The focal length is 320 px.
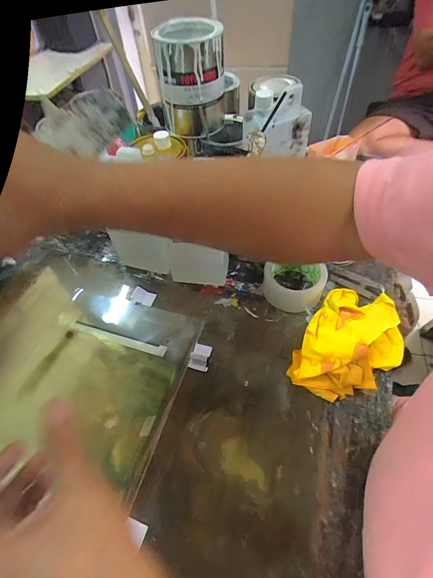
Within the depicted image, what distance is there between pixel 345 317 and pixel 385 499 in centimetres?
23.0

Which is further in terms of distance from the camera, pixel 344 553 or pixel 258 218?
pixel 344 553

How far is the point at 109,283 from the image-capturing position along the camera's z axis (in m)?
0.559

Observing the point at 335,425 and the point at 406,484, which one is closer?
the point at 406,484

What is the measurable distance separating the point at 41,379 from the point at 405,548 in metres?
0.461

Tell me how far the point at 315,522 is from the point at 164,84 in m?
0.626

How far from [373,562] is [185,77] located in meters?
0.633

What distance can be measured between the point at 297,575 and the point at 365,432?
6.78 inches

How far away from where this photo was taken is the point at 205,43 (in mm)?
444

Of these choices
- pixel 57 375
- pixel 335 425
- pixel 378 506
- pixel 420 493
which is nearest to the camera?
pixel 420 493

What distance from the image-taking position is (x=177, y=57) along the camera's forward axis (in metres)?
0.457

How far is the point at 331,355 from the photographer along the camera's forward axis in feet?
1.393

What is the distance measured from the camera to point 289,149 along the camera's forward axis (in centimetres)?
51.5

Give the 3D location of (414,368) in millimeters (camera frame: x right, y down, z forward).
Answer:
(779, 311, 1246)

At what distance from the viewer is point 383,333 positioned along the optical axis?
0.459 metres

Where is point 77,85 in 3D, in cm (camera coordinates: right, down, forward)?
(-65.1, -94.7, 148.0)

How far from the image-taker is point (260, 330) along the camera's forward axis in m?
0.502

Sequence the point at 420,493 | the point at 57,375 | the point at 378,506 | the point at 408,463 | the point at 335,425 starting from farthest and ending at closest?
1. the point at 57,375
2. the point at 335,425
3. the point at 378,506
4. the point at 408,463
5. the point at 420,493

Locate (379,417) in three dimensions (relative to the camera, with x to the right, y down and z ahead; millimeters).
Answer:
(212, 167, 412)

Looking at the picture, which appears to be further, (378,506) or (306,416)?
(306,416)

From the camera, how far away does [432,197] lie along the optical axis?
0.217m

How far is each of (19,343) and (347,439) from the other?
1.668ft

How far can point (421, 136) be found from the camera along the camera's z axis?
4.528 ft
